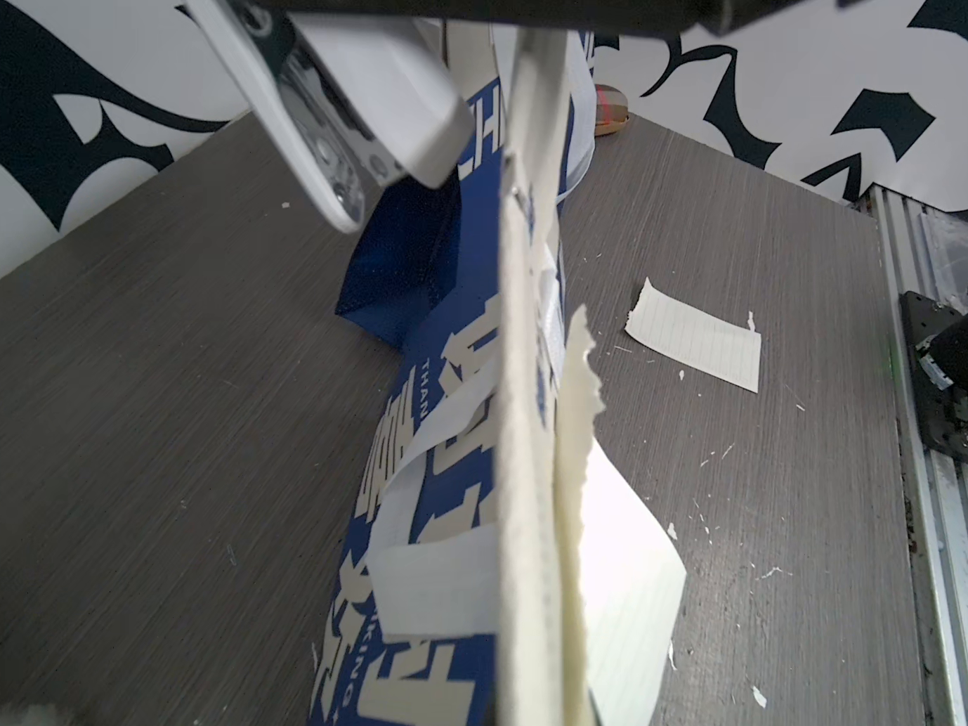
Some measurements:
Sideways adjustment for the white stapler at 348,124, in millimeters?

Something like 42 mm left.

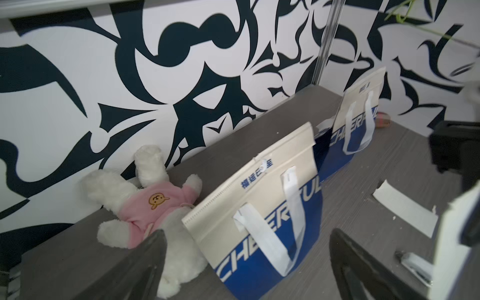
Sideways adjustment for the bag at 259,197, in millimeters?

Something like 20 mm right.

